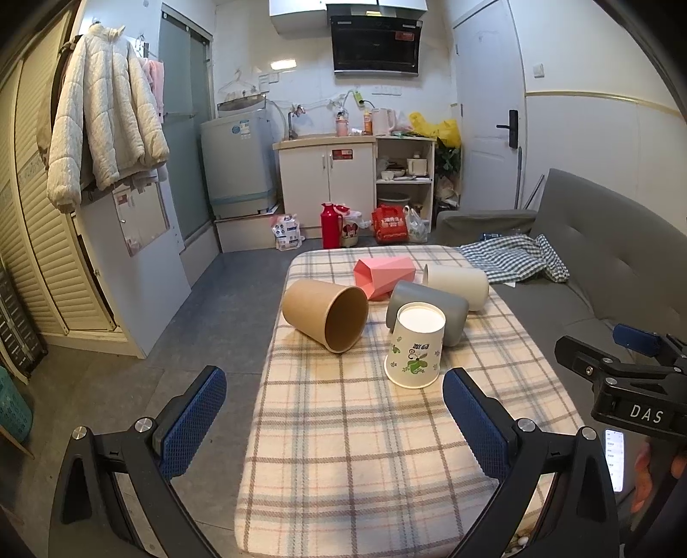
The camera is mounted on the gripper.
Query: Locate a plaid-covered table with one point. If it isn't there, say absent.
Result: [365, 451]
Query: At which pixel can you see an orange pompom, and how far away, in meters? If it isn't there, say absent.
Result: absent
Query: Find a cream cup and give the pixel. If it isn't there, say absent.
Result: [457, 281]
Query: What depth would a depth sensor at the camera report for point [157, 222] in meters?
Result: 1.178 m.
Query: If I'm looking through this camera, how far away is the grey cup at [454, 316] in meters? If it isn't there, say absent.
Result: 0.307 m.
